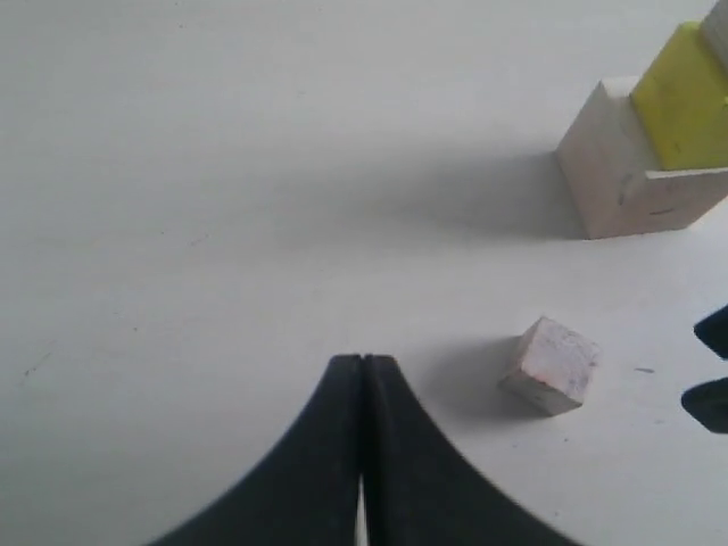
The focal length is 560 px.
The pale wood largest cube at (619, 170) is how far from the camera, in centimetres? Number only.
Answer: 36.3
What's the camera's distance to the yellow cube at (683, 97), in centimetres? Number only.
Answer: 31.8
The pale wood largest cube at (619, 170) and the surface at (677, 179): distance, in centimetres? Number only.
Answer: 3.3
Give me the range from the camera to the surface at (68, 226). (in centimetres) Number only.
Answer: 37.9
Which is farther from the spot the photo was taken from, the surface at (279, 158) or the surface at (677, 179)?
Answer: surface at (279, 158)
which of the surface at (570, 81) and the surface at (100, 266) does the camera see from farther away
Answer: surface at (570, 81)
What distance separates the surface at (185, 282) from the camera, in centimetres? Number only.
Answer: 36.8
